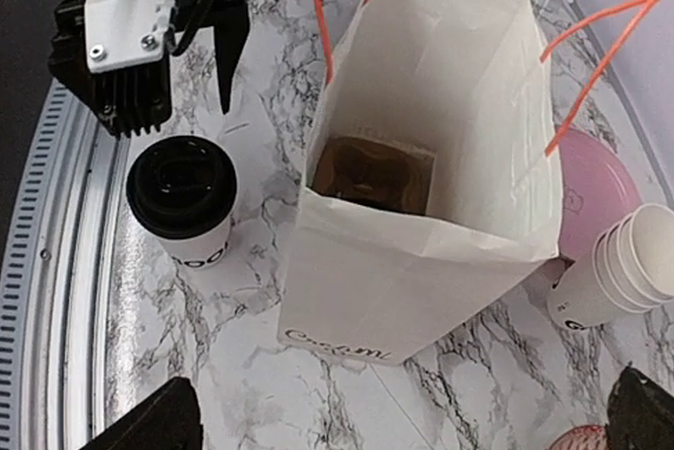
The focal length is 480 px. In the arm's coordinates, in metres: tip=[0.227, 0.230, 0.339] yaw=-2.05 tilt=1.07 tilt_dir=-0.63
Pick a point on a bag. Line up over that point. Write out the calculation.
Bag: pixel (435, 74)
Where the gripper would land: (303, 442)
Offset right in the picture ≈ 0.072 m
Offset up in the picture ≈ 0.275 m
Picture right, in the arm's axes = (cos(yaw), sin(yaw)) = (cos(-2.05), sin(-2.05)) = (-0.461, -0.887)
Picture up, in the arm's axes = (-sin(yaw), cos(yaw)) = (0.887, -0.461)
Move = offset right × picture right + offset up × picture up = 0.072 × (-0.461, -0.887) + 0.275 × (0.887, -0.461) = (0.211, -0.191) m
Target = tip + move = (0.227, 0.230) + (0.211, -0.191) = (0.438, 0.039) m
Distance to move = √(0.211² + (-0.191)²) = 0.285 m
Lined up before moving (within 0.02 m)? 0.285 ≥ 0.02, so no
